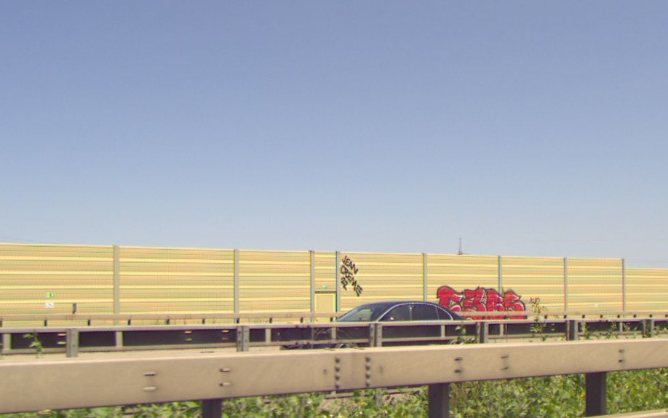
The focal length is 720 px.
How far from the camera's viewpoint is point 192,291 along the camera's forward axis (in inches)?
1128

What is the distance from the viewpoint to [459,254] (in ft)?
119

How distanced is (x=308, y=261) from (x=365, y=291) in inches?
132

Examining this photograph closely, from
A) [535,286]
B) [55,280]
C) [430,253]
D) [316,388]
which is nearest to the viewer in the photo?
[316,388]

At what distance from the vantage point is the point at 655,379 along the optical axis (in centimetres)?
624

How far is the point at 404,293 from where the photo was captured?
34.3 metres

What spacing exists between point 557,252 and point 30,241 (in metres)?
27.7

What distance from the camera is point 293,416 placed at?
4035 millimetres

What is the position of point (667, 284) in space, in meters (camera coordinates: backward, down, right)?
(-45.39, 4.59, 20.92)

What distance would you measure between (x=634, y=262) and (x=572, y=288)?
18.7ft

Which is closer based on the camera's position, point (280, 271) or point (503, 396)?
point (503, 396)

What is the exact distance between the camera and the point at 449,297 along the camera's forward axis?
35837mm

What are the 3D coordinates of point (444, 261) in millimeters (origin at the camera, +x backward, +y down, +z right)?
(-35882, 2534, 5505)

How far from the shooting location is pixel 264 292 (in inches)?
1195

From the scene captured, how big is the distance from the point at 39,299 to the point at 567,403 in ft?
78.3

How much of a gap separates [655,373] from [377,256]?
28.0 meters

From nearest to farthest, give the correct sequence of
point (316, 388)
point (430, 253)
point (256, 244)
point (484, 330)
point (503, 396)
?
point (316, 388) < point (503, 396) < point (484, 330) < point (256, 244) < point (430, 253)

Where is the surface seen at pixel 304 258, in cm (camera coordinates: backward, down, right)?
(-3155, 211, -132)

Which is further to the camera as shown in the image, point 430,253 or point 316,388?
point 430,253

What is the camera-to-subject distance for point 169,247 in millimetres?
28314

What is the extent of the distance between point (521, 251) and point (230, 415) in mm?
36353

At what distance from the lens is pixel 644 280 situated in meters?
44.1

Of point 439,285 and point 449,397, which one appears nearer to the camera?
point 449,397
